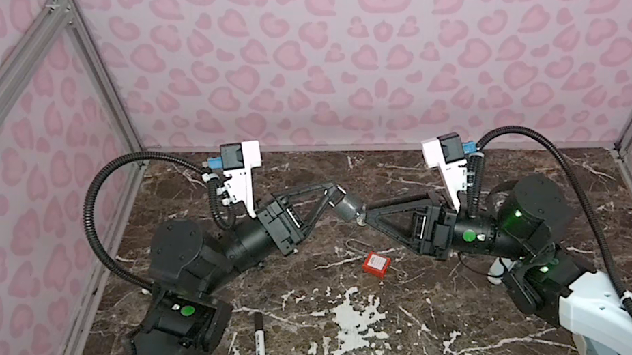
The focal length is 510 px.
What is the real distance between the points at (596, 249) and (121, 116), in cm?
107.1
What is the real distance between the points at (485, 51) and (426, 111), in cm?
19.5
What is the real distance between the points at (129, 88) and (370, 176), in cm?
57.1
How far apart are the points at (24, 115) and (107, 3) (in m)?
0.269
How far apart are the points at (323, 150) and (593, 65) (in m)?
0.627
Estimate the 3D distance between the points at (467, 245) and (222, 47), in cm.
70.5
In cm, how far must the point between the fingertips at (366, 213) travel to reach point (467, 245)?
12.9
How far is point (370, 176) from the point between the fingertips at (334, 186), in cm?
54.1
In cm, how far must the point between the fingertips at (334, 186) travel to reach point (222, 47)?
56.7
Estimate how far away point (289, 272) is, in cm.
101.6
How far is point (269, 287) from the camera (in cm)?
99.9
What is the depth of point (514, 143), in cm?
127.5
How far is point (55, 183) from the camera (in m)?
0.964
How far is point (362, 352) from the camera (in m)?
0.906
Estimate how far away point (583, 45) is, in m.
1.061
